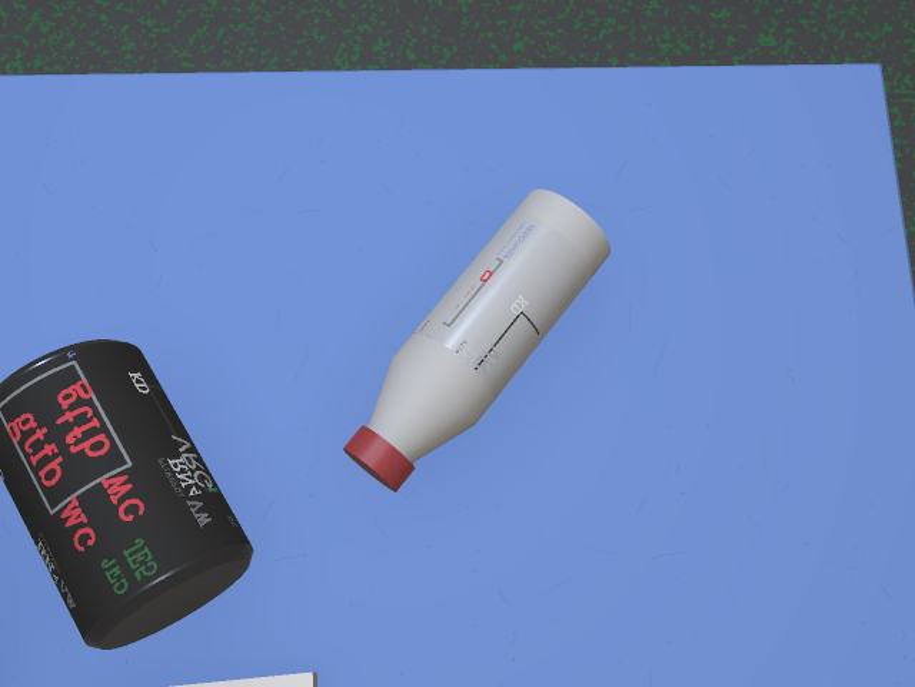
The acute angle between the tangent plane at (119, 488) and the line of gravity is 76°.
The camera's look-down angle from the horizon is 72°.
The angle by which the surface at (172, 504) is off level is 37°.
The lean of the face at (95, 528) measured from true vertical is 80°.
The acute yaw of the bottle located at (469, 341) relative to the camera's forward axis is 41°.
